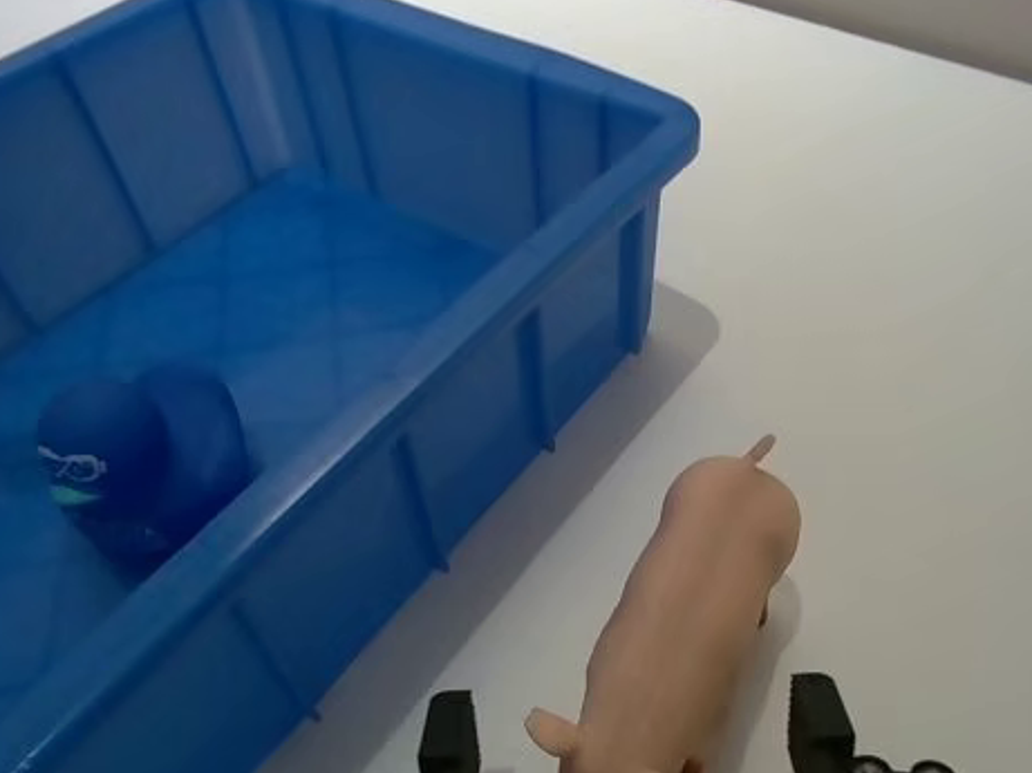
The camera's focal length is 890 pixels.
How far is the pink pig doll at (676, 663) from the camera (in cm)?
17.2
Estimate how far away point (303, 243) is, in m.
0.298
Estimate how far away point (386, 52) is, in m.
0.260
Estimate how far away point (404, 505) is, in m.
0.195
